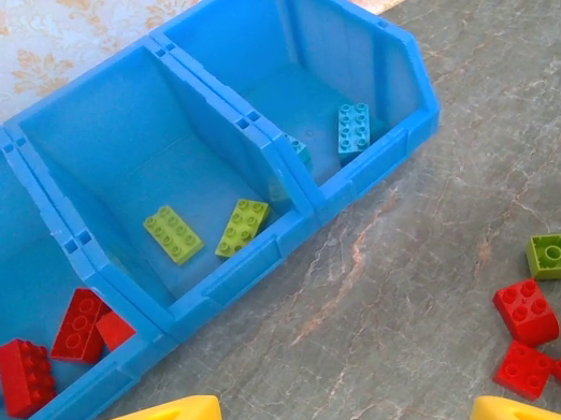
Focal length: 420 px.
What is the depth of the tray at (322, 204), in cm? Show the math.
Actual size ≈ 25.0 cm
Edge pixels: (72, 82), (246, 291)
Apparent size = sqrt((246 - 72)^2 + (291 - 82)^2) = 272 px
Depth = focal length * actual size / apparent size = 420 * 25.0 / 272 = 38.6 cm
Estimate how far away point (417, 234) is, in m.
0.391
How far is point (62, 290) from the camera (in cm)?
41.0
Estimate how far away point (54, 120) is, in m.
0.384
